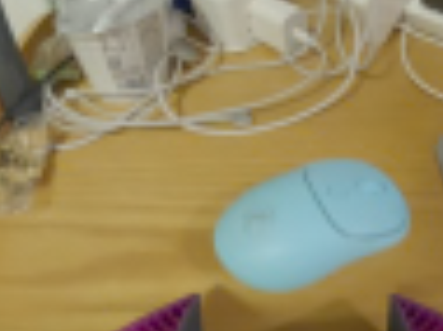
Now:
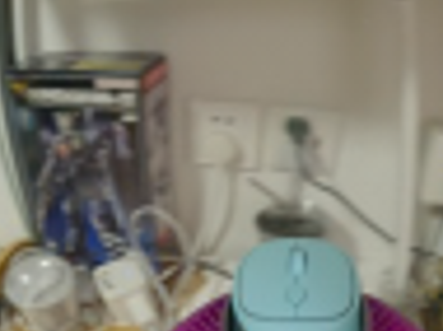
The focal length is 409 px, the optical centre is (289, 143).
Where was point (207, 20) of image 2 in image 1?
out of view
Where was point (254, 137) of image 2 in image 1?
out of view
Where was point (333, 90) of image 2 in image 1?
out of view
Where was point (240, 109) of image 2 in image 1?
out of view
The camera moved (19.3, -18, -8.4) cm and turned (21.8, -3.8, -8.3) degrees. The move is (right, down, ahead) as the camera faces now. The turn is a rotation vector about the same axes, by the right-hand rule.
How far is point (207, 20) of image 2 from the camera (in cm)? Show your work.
Same point in image 1: out of view, so can't triangulate
Depth ≈ 44.2 cm
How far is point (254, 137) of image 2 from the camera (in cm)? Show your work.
Same point in image 1: out of view, so can't triangulate
Depth ≈ 49.3 cm
